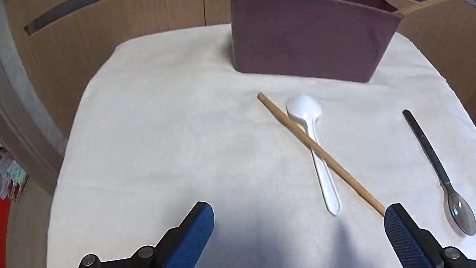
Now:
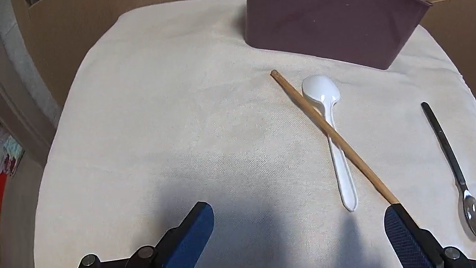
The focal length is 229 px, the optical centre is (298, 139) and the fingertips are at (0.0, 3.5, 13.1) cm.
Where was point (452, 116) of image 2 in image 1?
[435, 121]
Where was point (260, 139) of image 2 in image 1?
[250, 155]
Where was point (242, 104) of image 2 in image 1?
[232, 125]
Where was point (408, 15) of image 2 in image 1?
[381, 30]
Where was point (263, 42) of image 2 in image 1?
[249, 68]
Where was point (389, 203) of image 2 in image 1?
[373, 207]
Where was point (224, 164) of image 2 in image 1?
[218, 180]
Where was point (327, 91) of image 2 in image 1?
[310, 109]
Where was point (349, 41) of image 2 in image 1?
[329, 60]
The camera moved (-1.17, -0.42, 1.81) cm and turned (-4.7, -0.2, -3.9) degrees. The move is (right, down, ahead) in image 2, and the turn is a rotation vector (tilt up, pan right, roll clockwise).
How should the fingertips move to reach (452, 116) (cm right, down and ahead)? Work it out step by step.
In image 1: (435, 121)
Lens distortion: too large to triangulate
Depth by eye ~ 23.5 cm
Right of the camera ~ 18.9 cm
Down from the camera ~ -2.8 cm
Offset = (right, down, depth) - fingertips = (18.9, -2.8, 23.5) - (0.0, 3.5, 13.1) = (18.9, -6.3, 10.4) cm
Is that point where the fingertips would close? no
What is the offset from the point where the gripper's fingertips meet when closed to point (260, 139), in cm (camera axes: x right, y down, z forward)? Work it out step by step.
In image 1: (250, 155)
Lens distortion: small
Without the rotation = (250, 155) rotated by (4.7, 0.2, 3.9) degrees = (251, 133)
Parallax in x = 251 - 260 = -9 px, too small to triangulate
Depth by eye ~ 17.6 cm
Right of the camera = (x - centre x) * depth / focal length = (260 - 298) * 17.6 / 229 = -2.9 cm
Down from the camera = (y - centre y) * depth / focal length = (139 - 139) * 17.6 / 229 = 0.0 cm
Offset = (right, down, depth) - fingertips = (-2.9, 0.0, 17.6) - (0.0, 3.5, 13.1) = (-2.9, -3.5, 4.5) cm
Is that point where the fingertips would close? no
